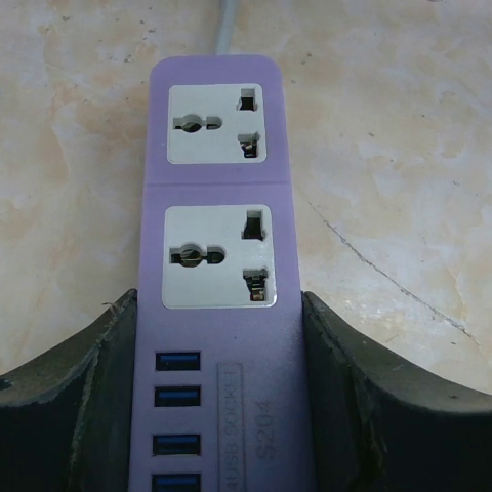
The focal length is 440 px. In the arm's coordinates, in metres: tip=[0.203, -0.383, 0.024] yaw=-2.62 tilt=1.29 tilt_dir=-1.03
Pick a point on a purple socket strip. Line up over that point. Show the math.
Purple socket strip: pixel (229, 443)
Where the gripper would land: (222, 303)
Gap right in the picture ~ 0.003 m
Gap up in the picture ~ -0.043 m
Picture right, in the arm's axes = (cos(yaw), sin(yaw)) = (cos(-2.62), sin(-2.62)) = (-0.867, -0.498)
Picture up, in the arm's axes = (-sin(yaw), cos(yaw)) = (0.498, -0.867)
Move = gap right * picture right + gap up * picture up = 0.003 * (-0.867, -0.498) + (-0.043) * (0.498, -0.867) = (-0.024, 0.036) m
New position = tip + move = (0.203, -0.383) + (-0.024, 0.036) = (0.179, -0.347) m
Length of the move = sqrt((-0.024)**2 + 0.036**2) = 0.043 m
Lined up to begin with (within 0.02 m)? 0.043 >= 0.02, so no
